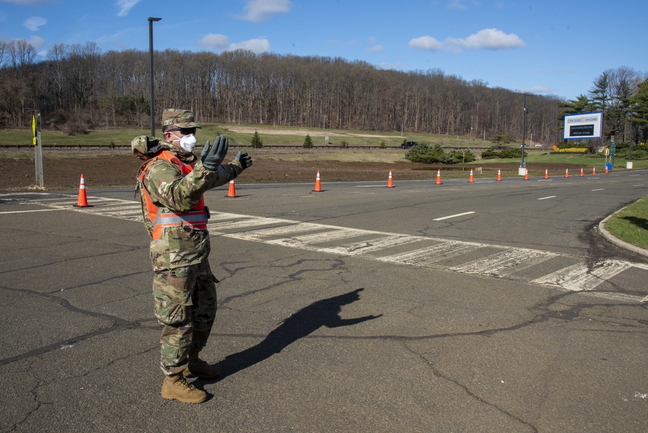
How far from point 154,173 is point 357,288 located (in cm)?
393

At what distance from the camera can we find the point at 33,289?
21.9ft

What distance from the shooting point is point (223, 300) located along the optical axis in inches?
249

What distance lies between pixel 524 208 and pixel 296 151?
44.6 m

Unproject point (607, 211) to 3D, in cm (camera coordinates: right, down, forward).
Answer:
(933, -17, 1771)

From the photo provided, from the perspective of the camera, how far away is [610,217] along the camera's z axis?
15127mm

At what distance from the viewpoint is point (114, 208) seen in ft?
48.6

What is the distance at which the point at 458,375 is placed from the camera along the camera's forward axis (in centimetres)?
436

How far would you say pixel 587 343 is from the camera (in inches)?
204

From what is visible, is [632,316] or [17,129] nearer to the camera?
[632,316]

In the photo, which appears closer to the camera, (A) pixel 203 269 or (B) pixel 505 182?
(A) pixel 203 269

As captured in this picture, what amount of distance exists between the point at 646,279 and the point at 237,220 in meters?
8.66

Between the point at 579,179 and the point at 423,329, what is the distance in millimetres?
40107

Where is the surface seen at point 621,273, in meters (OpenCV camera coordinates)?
(4.62, 0.89, 8.37)

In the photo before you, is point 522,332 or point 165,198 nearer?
point 165,198

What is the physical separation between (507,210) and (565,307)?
425 inches

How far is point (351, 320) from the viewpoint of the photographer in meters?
5.68

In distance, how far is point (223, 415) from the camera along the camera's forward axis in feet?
11.9

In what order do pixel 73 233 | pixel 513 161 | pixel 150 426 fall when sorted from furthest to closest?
pixel 513 161
pixel 73 233
pixel 150 426

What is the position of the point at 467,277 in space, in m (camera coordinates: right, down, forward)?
(2.10, 0.88, 7.87)

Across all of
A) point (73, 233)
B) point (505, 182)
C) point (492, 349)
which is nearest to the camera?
point (492, 349)

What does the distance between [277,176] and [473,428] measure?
99.8 ft

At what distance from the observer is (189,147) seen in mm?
3805
